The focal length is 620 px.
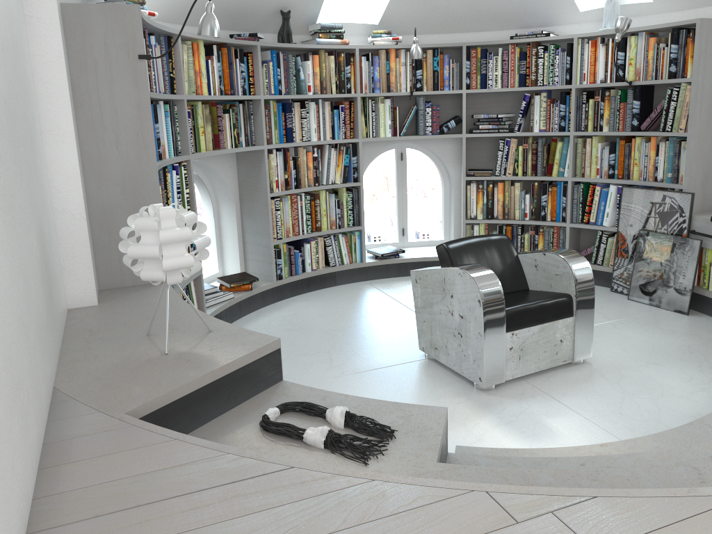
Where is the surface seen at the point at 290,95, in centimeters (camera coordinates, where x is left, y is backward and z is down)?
(52, -493, -122)

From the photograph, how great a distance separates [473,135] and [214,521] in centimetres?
461

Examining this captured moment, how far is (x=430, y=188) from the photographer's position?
3276 centimetres

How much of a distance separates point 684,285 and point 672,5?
6.93 ft

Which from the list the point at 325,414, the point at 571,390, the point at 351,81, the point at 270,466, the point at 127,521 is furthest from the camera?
the point at 351,81

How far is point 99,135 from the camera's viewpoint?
2967 millimetres

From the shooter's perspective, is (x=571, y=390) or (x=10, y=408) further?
(x=571, y=390)

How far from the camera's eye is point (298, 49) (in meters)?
5.02

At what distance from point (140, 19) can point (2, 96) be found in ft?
4.59

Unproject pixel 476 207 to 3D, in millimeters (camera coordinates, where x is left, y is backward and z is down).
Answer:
(-1131, -5776, -384)

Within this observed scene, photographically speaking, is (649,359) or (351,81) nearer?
(649,359)

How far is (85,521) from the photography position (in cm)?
132

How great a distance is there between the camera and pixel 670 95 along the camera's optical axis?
14.8ft

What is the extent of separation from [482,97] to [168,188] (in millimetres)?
3190

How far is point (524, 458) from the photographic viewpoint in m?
2.11

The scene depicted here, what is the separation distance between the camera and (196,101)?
13.9ft

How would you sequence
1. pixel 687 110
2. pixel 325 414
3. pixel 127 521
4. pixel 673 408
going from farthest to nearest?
pixel 687 110 > pixel 673 408 > pixel 325 414 > pixel 127 521

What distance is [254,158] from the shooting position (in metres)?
4.89

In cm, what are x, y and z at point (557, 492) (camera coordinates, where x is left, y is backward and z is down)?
(-44, -136, 54)

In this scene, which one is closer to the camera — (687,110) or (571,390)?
(571,390)

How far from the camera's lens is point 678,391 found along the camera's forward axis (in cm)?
330

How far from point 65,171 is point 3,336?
1.56 metres

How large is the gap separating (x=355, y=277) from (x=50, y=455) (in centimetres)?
407
